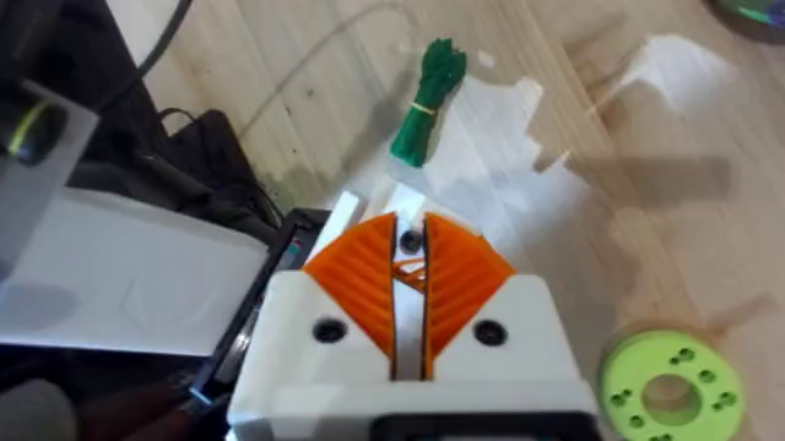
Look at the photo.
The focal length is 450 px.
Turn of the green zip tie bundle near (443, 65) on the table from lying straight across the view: 64°
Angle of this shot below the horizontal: 71°
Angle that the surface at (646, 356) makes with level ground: 1°
